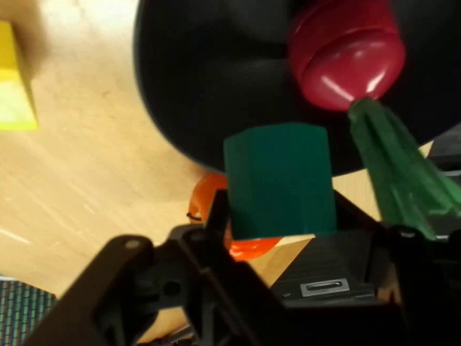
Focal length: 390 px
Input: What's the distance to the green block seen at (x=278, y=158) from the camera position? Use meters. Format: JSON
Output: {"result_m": 0.141}
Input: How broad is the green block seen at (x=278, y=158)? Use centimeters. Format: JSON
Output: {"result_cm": 3.9}
